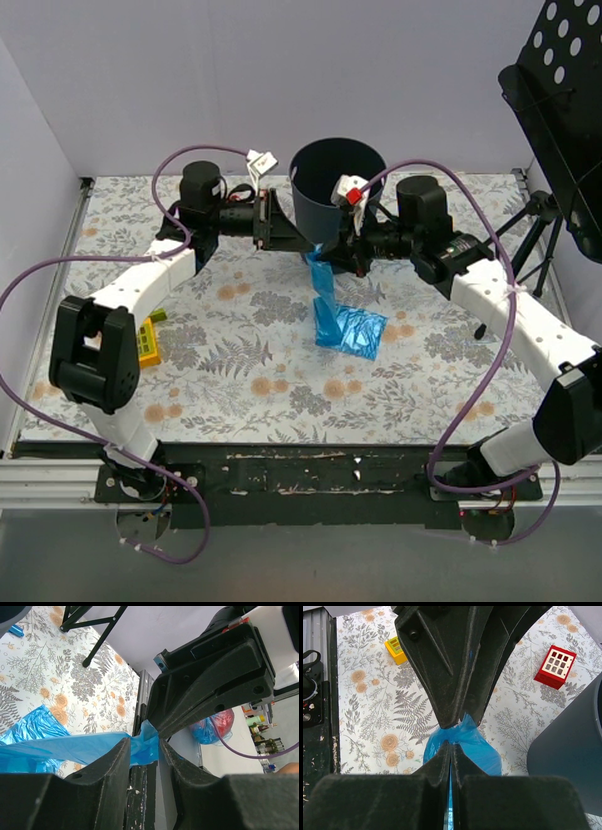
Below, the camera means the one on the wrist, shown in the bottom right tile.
Can you tell whether the red-and-white tile seen at (555, 666) is broader than 0.03 m? True or false?
=> true
I'm curious how long the red-and-white tile seen at (555, 666) is. (Unit: metres)
=> about 0.102 m
Depth to the red-and-white tile seen at (555, 666), please. (Unit: metres)
=> about 0.434 m
